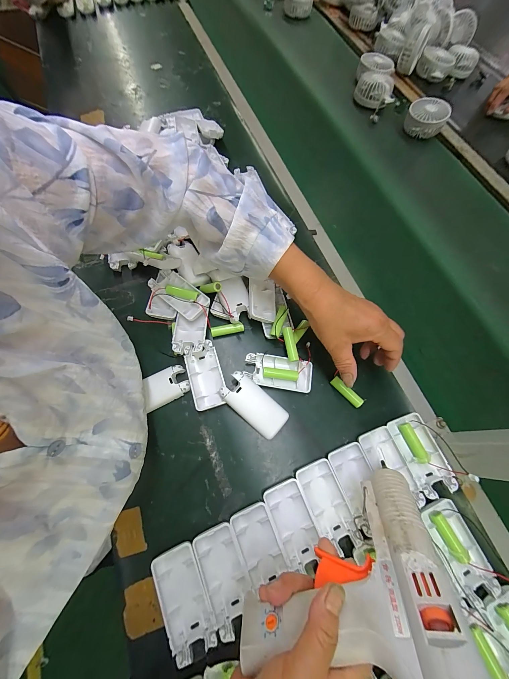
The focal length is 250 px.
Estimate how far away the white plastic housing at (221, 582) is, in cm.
27.1
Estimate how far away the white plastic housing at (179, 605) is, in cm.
26.4
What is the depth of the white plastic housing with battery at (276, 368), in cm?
35.7
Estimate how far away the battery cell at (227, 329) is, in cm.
38.4
